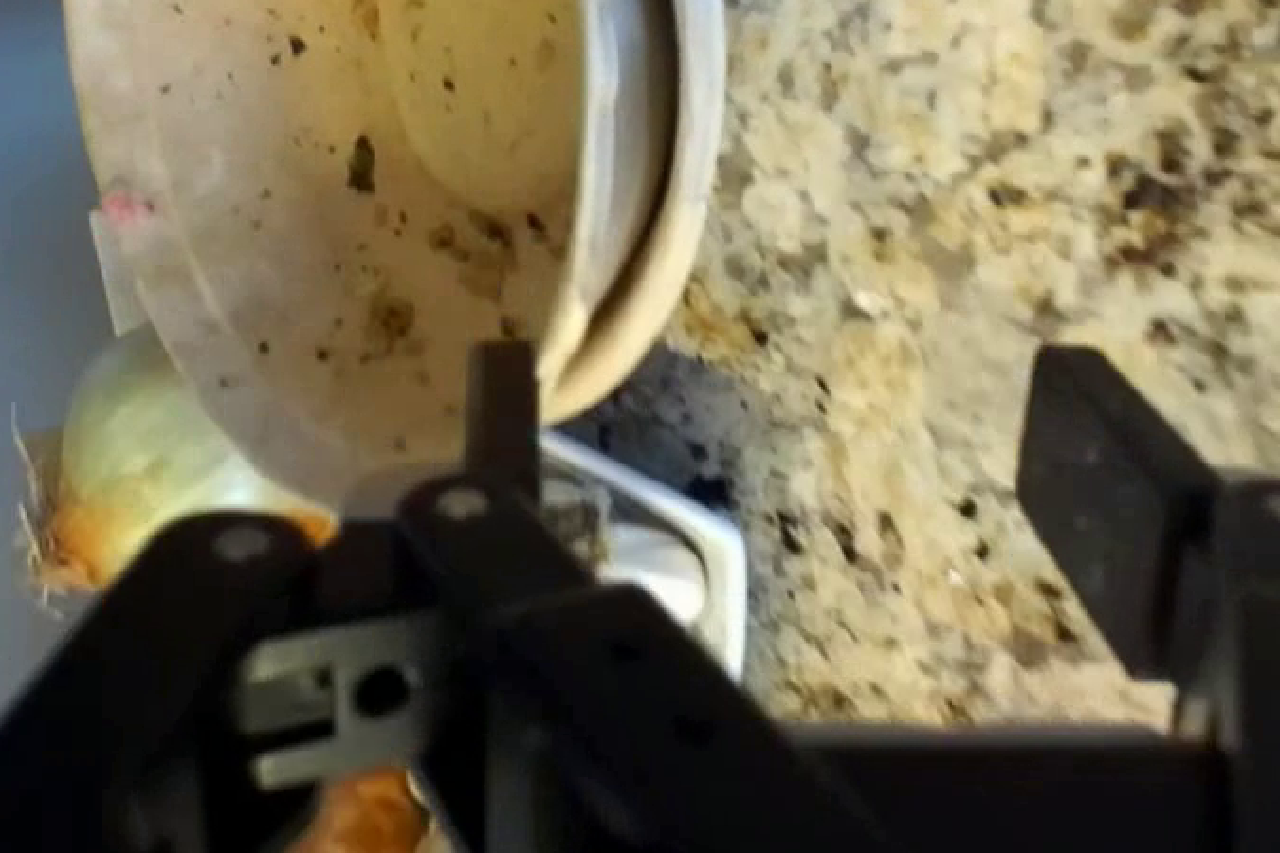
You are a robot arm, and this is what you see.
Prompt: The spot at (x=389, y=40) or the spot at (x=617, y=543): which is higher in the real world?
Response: The spot at (x=617, y=543) is higher.

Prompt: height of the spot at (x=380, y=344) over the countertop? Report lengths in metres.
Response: Its height is 0.055m.

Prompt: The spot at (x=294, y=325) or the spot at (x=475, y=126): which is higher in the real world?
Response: The spot at (x=294, y=325) is higher.

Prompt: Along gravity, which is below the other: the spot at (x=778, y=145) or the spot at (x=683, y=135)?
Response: It's the spot at (x=778, y=145).

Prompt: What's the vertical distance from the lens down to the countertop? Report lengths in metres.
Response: It's 0.238m up.

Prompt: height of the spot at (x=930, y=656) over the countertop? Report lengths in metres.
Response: It's 0.000m up.

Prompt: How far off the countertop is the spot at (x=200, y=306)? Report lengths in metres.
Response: Its height is 0.076m.

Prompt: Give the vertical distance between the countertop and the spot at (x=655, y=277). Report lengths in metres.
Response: Its height is 0.062m.

